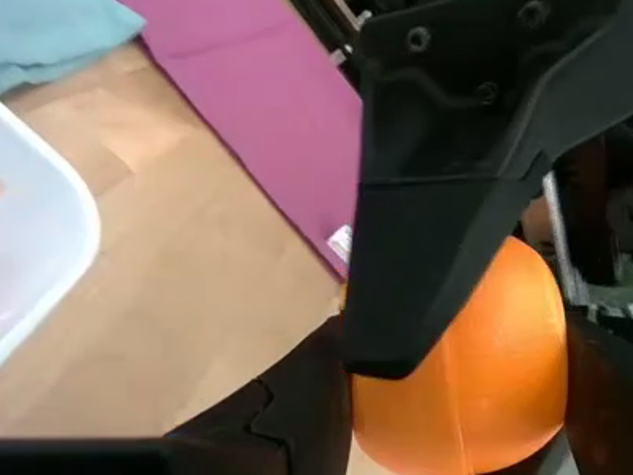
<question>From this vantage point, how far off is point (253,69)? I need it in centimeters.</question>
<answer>42.9</answer>
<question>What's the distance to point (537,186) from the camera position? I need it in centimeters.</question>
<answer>8.8</answer>
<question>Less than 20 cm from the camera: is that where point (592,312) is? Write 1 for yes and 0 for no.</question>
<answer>1</answer>
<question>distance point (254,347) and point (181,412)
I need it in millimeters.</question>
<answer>60</answer>
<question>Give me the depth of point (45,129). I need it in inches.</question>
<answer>10.3</answer>
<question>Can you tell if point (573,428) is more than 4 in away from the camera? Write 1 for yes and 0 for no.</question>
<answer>0</answer>
